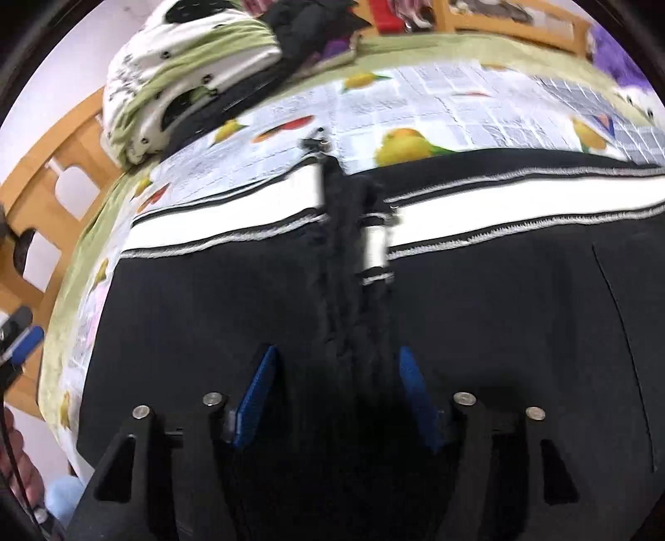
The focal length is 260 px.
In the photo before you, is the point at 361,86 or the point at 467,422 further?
the point at 361,86

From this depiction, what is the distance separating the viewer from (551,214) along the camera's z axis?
0.367 ft

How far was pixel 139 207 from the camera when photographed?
351mm

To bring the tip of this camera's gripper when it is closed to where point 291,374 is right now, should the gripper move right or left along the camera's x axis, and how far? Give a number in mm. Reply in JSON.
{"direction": "left", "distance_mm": 22}

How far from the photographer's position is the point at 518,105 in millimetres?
196

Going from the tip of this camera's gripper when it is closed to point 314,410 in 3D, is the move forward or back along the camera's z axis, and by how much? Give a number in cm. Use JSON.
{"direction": "back", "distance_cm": 2.7}

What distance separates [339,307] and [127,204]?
1.921ft

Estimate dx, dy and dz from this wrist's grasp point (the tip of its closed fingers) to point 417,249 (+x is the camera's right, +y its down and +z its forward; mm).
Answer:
(41, -54, 2)

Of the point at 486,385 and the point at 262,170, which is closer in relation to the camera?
the point at 486,385

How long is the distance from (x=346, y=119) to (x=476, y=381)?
276 millimetres

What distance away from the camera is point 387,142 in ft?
0.686

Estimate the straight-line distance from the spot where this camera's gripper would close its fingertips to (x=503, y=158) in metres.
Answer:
0.168

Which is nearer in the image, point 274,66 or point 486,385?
point 486,385

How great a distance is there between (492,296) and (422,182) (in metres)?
0.083

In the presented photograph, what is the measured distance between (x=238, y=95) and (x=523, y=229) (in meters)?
0.563

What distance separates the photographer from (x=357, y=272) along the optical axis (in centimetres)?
12.7

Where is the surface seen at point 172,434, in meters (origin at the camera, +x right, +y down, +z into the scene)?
(-0.053, 0.048, 0.059)

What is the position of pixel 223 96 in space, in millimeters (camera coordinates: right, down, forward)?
(-244, -400, 402)

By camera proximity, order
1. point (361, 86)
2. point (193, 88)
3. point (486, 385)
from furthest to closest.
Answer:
point (193, 88), point (361, 86), point (486, 385)

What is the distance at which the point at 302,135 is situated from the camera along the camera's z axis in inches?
9.82

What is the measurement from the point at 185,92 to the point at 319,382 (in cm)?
62.2

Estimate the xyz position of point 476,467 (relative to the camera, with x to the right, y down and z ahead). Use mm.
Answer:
(34, 45, 44)

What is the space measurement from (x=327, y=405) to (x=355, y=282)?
0.059 metres

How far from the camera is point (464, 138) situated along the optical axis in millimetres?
188

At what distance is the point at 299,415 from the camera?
0.333 ft

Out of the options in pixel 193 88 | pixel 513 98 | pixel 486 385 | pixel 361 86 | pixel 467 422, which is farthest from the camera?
pixel 193 88

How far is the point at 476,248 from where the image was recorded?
12.1cm
